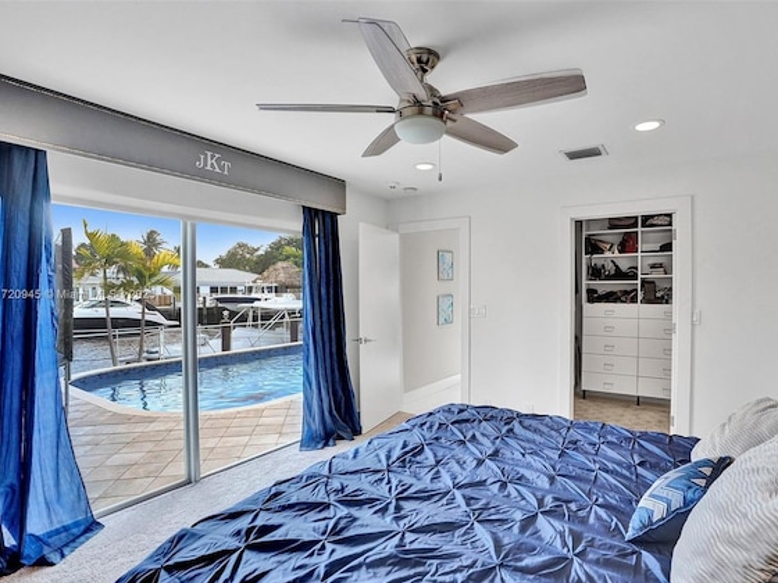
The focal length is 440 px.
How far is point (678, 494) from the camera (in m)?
1.32
